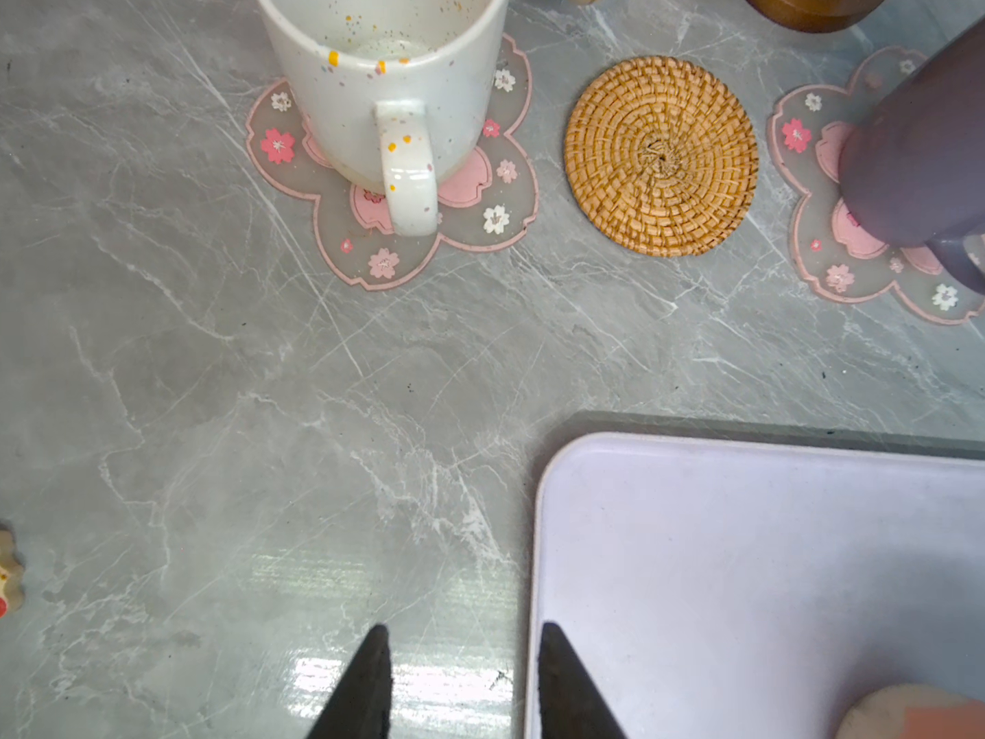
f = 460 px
[request] How far ahead along the tool axis is the white speckled cup at (385, 77) from the TCP?
[reply] ~11.4 centimeters
[request] From the wrist camera, does the pink flower coaster at (394, 263) show up left or right of the gripper?
[reply] left
[request] What is the lavender cup at (964, 147)'s position relative to the fingertips, in the tool frame?
[reply] right by 21.9 centimeters, up by 8.5 centimeters and forward by 16.3 centimeters
[request] If we only count the gripper's forward direction, how far is the tan woven coaster at (660, 156) from the fingertips?
[reply] ~21.6 centimeters
